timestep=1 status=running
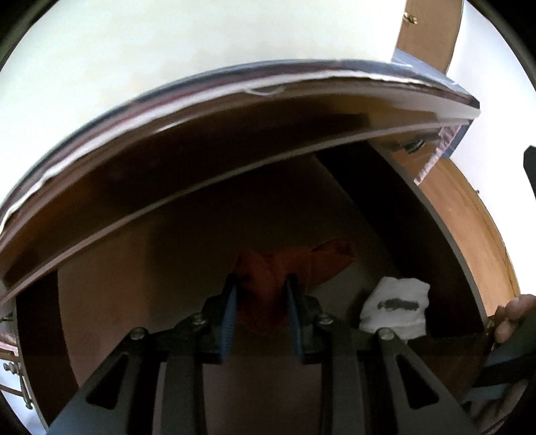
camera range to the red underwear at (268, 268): 12 cm
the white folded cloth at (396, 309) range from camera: 13 cm
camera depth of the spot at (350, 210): 21 cm
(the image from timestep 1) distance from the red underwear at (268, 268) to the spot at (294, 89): 9 cm
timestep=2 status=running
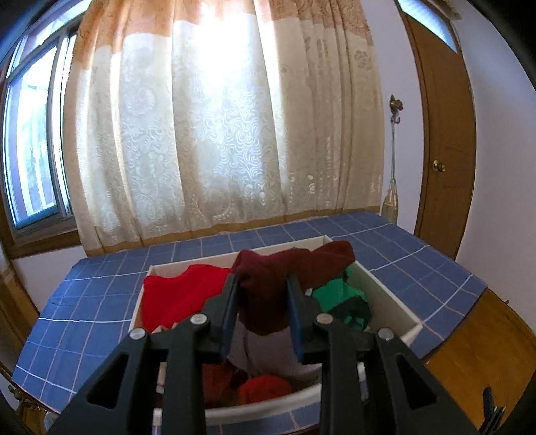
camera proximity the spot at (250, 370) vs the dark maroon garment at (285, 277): the dark maroon garment at (285, 277)
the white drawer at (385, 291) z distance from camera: 25 cm
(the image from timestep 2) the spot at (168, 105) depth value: 44 cm
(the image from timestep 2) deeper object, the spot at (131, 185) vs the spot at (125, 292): the spot at (131, 185)
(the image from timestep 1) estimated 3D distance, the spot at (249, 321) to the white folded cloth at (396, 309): 12 cm
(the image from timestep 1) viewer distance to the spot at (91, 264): 18 cm
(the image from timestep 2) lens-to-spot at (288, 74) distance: 47 cm
